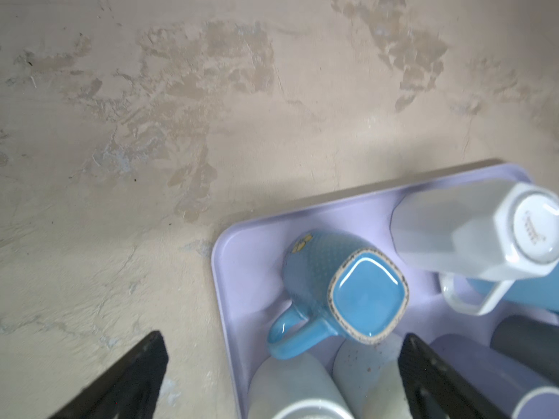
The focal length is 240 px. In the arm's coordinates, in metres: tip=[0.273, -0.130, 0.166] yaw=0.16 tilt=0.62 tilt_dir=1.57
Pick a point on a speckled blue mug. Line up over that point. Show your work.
Speckled blue mug: pixel (366, 296)
Spot straight below the gripper: (266, 286)
Error right in the picture ≈ 0.059 m
Error up in the picture ≈ 0.008 m (measured parallel to the ground, though from here the point appears below the landing spot)
Picture right, in the arm's axes = (cos(yaw), sin(yaw)) = (cos(0.16), sin(0.16)) = (0.987, 0.159)
Picture up, in the arm's axes = (-sin(yaw), cos(yaw)) = (-0.159, 0.987)
Move = error right · picture right + error up · picture up = 0.059 · (0.987, 0.159) + 0.008 · (-0.159, 0.987) = (0.057, 0.017) m
Goal = tip + move = (0.273, -0.130) + (0.057, 0.017) = (0.330, -0.113) m
Length of the move = √(0.057² + 0.017²) = 0.059 m
Lined up already (within 0.02 m)? 0.059 ≥ 0.02, so no
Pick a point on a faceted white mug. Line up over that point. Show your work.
Faceted white mug: pixel (478, 228)
Spot straight below the gripper: (266, 286)
Error right in the picture ≈ 0.148 m
Error up in the picture ≈ 0.048 m
Picture right, in the arm's axes = (cos(yaw), sin(yaw)) = (cos(0.16), sin(0.16)) = (0.987, 0.159)
Picture up, in the arm's axes = (-sin(yaw), cos(yaw)) = (-0.159, 0.987)
Move = error right · picture right + error up · picture up = 0.148 · (0.987, 0.159) + 0.048 · (-0.159, 0.987) = (0.138, 0.071) m
Goal = tip + move = (0.273, -0.130) + (0.138, 0.071) = (0.411, -0.059) m
Length of the move = √(0.138² + 0.071²) = 0.155 m
Lined up already (within 0.02 m)? 0.155 ≥ 0.02, so no
